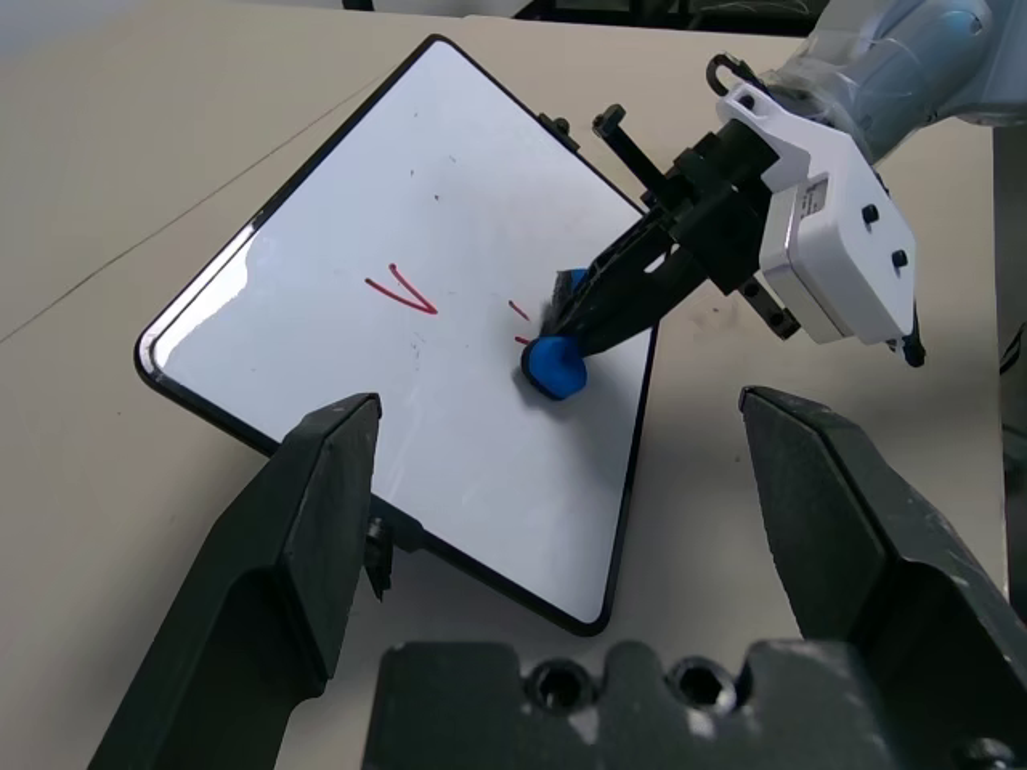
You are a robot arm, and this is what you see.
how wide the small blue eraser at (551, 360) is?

2.7 cm

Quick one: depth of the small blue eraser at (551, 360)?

29.5 cm

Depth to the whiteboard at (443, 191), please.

32.1 cm

